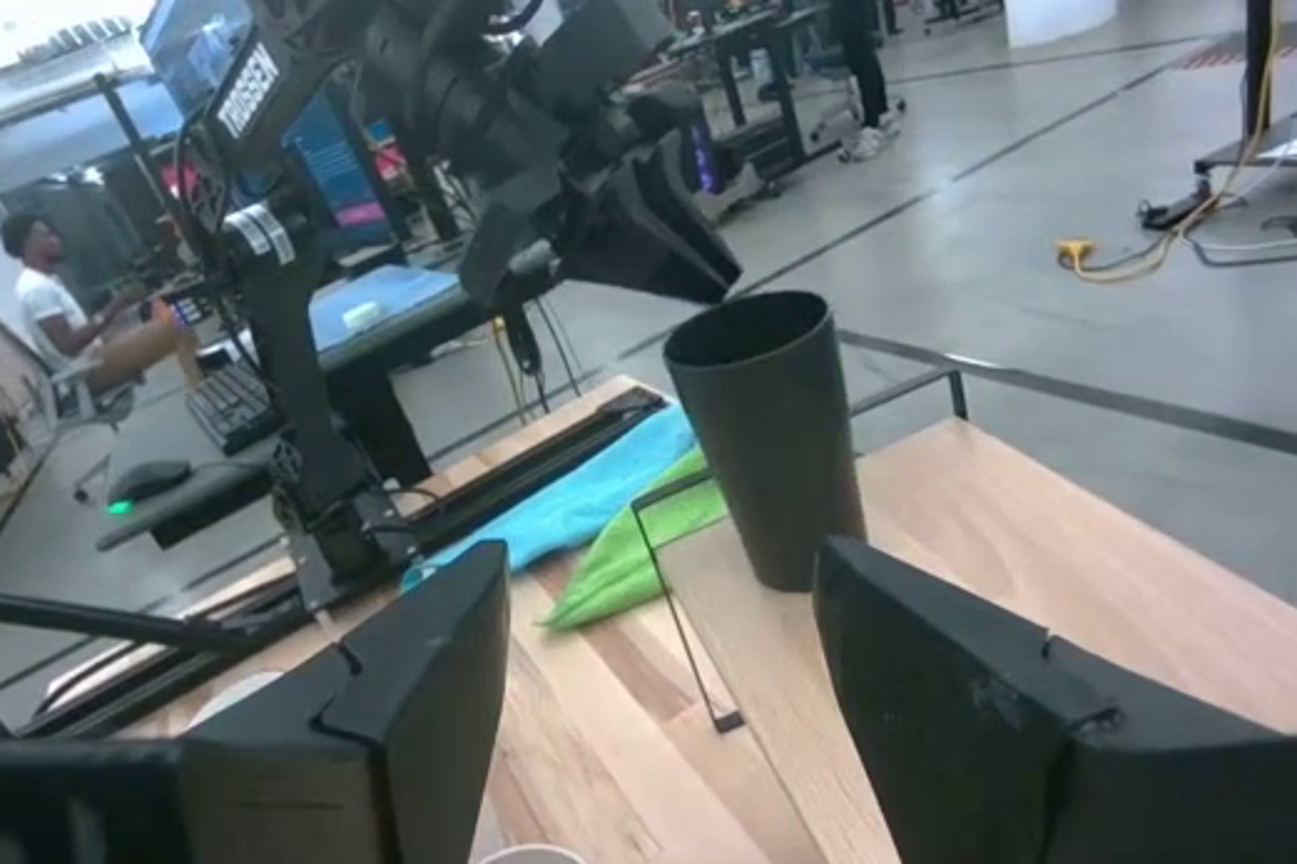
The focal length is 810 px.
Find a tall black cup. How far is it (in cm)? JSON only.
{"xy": [790, 427], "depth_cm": 35.3}
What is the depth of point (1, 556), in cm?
411.0
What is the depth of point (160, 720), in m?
0.762
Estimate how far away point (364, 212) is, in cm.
105.9
